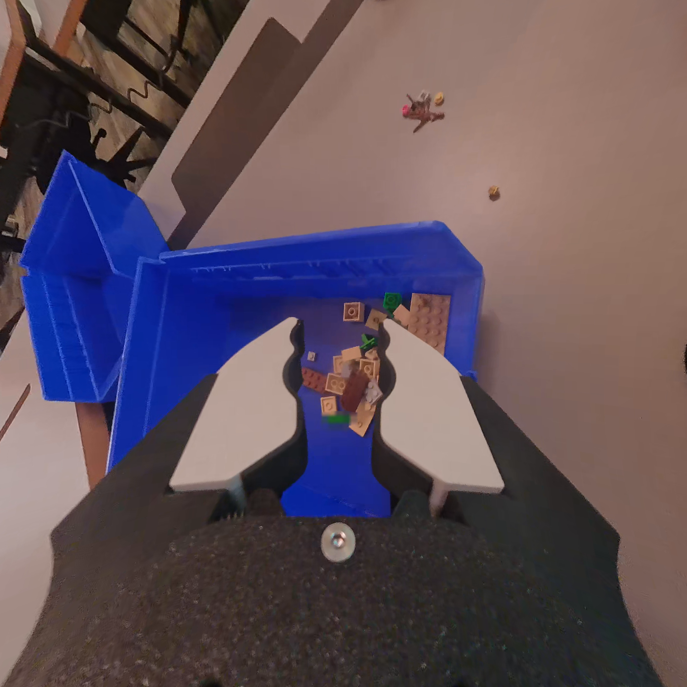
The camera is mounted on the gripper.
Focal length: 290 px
Q1. Does the surface at (242, 419) appear closer to the camera than the surface at (626, 369) in this picture?
A1. yep

Q2. Is the surface at (350, 389) further back in the scene than the surface at (155, 154)?
A2. nope

Q3. What's the camera depth reading for the surface at (230, 110)? Spell it out.
A3. thirty-nine centimetres

